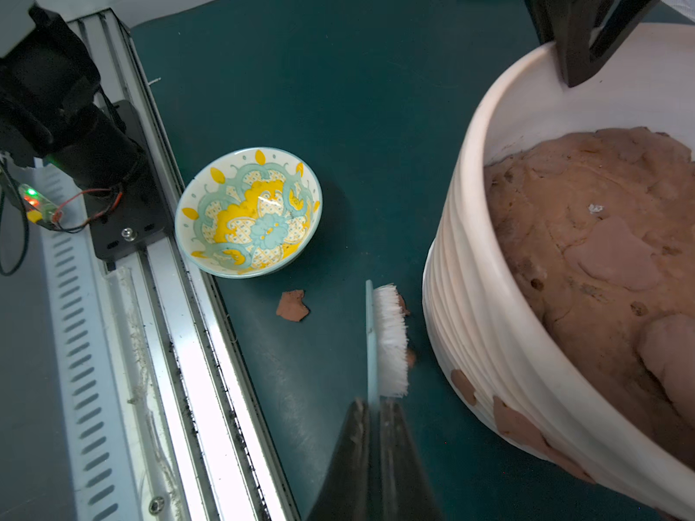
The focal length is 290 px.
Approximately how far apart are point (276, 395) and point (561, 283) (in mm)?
226

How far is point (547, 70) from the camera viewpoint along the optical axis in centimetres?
14.5

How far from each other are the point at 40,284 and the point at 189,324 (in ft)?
0.538

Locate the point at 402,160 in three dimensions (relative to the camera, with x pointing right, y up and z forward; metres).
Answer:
(0.067, 0.110, 0.341)

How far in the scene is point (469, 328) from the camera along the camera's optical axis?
127mm

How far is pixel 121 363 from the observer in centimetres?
27.5

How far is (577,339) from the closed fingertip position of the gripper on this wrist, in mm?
124

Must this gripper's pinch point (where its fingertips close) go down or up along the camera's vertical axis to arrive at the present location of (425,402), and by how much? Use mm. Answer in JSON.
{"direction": "down", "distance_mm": 61}

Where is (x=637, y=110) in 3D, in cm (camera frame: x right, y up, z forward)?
(18.5, 8.9, 17.3)

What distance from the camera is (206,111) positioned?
39.7 centimetres

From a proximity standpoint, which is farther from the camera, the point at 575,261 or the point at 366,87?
the point at 366,87

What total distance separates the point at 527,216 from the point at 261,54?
439mm

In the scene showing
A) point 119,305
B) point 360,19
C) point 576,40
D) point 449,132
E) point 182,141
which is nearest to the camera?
point 576,40

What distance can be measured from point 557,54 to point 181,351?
33.6cm

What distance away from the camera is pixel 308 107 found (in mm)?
387

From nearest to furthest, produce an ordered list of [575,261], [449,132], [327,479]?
1. [327,479]
2. [575,261]
3. [449,132]

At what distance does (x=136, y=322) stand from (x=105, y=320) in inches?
1.26

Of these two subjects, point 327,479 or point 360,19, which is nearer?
point 327,479

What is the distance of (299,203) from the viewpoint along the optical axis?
306 mm

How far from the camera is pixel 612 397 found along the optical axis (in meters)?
0.133

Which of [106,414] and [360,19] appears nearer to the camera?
[106,414]

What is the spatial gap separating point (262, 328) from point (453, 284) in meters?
0.201

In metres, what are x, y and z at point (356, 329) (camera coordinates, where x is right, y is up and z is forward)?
(0.010, -0.059, 0.271)

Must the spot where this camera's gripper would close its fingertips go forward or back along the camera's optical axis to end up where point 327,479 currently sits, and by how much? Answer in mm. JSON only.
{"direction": "back", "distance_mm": 29}

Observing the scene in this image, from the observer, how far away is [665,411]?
0.129m

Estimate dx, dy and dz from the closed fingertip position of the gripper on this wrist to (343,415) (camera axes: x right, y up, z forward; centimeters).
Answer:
(-0.9, -7.1, 14.9)

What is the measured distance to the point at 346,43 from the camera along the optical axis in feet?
1.417
